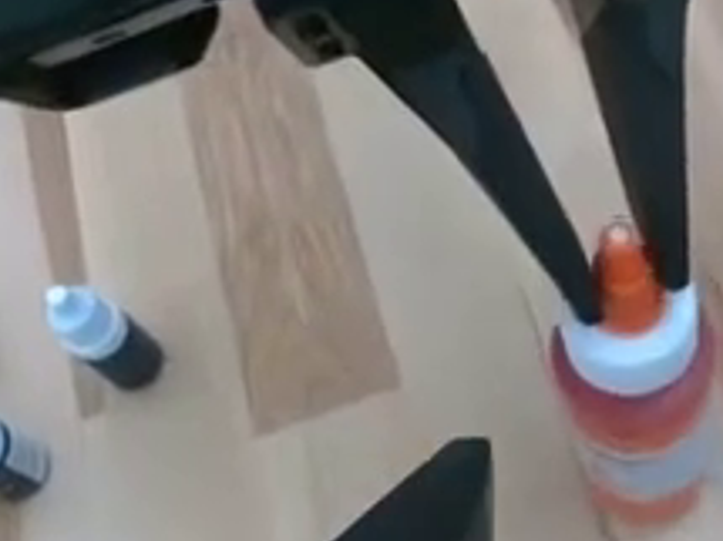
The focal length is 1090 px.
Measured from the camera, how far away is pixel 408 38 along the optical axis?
0.592 ft

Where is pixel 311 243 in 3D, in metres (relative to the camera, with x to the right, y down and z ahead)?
(-0.015, -0.008, 0.357)

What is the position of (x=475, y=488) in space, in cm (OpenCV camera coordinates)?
(1.0, 1.8, 9.2)

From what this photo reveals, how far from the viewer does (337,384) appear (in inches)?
13.02

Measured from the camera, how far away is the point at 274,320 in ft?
1.139

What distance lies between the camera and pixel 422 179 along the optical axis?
357 mm

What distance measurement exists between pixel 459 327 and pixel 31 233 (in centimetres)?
15.7

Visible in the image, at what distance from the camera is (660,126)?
185 millimetres

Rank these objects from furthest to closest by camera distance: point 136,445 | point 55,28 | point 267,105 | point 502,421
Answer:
point 267,105 → point 136,445 → point 502,421 → point 55,28

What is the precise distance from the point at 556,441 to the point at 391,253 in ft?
0.271

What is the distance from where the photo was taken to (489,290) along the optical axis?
331 millimetres

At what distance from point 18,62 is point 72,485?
0.189 metres

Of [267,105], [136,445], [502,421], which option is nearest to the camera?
[502,421]

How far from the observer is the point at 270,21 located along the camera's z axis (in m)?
0.177

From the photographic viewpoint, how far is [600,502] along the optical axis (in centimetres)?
29.1

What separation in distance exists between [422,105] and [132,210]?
0.216 metres

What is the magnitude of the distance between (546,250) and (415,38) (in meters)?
0.043

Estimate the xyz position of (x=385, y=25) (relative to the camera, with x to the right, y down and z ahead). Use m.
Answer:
(0.004, -0.040, 0.178)

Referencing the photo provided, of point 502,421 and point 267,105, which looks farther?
point 267,105

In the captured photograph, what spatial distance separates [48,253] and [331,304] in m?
0.105

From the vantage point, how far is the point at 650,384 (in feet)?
0.669

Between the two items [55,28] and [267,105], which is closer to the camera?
[55,28]
